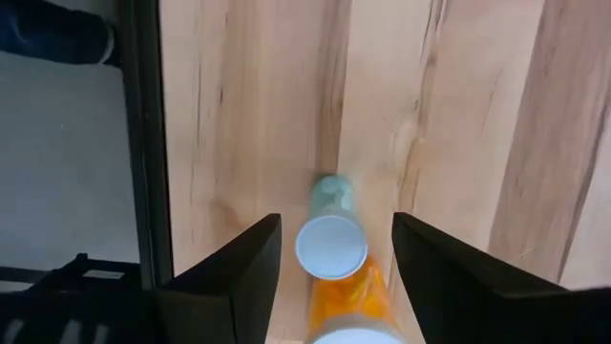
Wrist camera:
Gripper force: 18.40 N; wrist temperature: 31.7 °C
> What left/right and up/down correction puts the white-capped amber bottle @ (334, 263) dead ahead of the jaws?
0.001 m left, 0.025 m down
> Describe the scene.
Two dark gripper fingers reach over a light wooden surface with visible grain. Between them are a pale teal-tinted item with a round white top and, closer to the camera, an orange one that also has a white top. On the left, a black-edged grey area holds a dark blue object.
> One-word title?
Bottles
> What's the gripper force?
18.40 N
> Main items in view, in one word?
Containers
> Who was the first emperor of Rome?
Augustus was the first Roman emperor.
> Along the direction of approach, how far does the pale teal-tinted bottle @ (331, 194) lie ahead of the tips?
0.050 m
